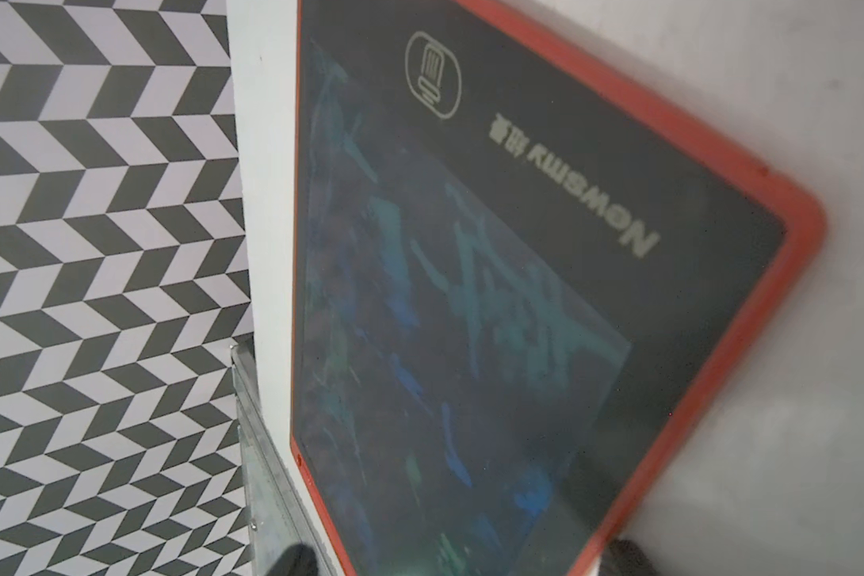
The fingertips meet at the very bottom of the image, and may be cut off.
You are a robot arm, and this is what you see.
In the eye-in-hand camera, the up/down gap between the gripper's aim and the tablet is 4.8 centimeters up.
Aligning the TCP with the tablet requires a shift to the right.
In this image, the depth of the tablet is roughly 8.9 centimeters.
